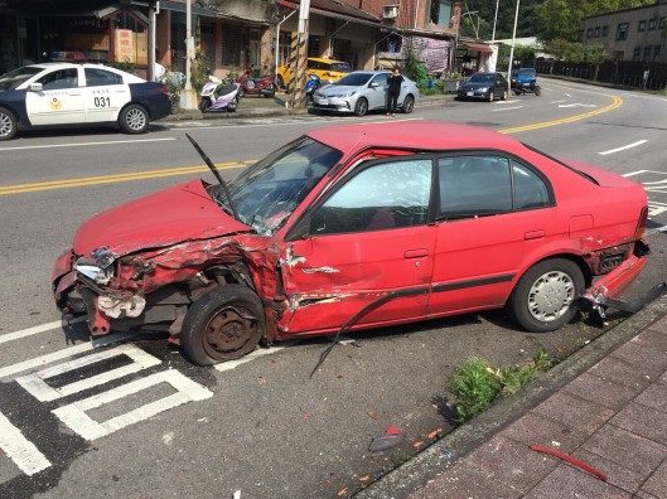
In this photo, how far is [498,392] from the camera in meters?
4.07

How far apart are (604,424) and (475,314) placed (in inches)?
75.6

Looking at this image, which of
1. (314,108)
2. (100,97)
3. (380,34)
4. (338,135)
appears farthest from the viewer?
(380,34)

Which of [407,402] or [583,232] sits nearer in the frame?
[407,402]

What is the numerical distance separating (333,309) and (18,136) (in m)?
12.2

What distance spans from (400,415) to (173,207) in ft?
7.07

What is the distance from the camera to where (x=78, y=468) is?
129 inches

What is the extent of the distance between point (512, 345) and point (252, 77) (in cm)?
2556

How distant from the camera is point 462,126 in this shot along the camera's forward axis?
18.0 ft

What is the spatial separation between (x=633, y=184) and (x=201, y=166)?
7.51 metres

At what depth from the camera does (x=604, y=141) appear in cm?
1789

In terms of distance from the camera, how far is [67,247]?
21.3 ft

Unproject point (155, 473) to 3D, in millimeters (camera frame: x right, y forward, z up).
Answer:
(-898, 3260, -1131)

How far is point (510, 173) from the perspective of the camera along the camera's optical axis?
481 cm

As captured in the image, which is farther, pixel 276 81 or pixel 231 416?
pixel 276 81

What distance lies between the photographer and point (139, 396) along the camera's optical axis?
12.9 ft

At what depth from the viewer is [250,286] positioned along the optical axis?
4188 millimetres

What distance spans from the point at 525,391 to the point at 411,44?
1622 inches

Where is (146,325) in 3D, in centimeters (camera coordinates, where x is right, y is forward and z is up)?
(-120, 417, -49)

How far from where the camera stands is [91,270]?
13.0 ft

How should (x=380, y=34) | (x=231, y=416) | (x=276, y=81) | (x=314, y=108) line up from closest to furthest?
(x=231, y=416)
(x=314, y=108)
(x=276, y=81)
(x=380, y=34)

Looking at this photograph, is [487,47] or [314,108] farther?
[487,47]

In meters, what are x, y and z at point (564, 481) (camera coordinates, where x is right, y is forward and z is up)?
(1.11, 3.08, -1.12)
